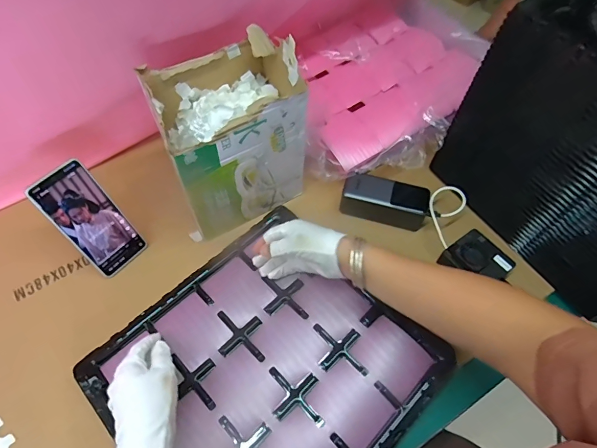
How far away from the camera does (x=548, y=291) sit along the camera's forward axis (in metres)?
0.592

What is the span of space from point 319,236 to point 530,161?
316mm

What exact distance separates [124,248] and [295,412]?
0.341 m

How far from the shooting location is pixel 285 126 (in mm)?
506

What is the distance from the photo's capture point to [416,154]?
0.619m

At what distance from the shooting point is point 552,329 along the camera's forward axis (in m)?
0.385

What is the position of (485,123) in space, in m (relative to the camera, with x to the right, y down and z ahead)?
(0.268, -0.144, 0.570)

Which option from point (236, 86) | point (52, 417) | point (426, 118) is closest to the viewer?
point (52, 417)

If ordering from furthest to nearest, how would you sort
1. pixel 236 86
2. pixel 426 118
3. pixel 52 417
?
1. pixel 426 118
2. pixel 236 86
3. pixel 52 417

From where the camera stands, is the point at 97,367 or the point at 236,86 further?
the point at 236,86

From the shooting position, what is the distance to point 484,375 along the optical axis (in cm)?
49.6

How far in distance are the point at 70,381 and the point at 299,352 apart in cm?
29.9

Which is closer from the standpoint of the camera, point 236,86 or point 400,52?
point 236,86

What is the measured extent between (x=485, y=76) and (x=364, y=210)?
25.0cm

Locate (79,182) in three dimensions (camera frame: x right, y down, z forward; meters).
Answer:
(-0.299, -0.057, 0.520)

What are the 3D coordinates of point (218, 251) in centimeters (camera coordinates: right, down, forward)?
(-12.1, 4.2, 58.0)

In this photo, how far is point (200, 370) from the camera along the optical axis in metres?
0.498

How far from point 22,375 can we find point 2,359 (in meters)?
0.038

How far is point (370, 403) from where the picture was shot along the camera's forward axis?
0.477 metres

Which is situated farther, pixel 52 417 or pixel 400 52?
pixel 400 52

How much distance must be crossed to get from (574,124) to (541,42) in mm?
103

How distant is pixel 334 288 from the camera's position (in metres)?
0.560

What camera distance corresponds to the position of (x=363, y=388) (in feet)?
1.593
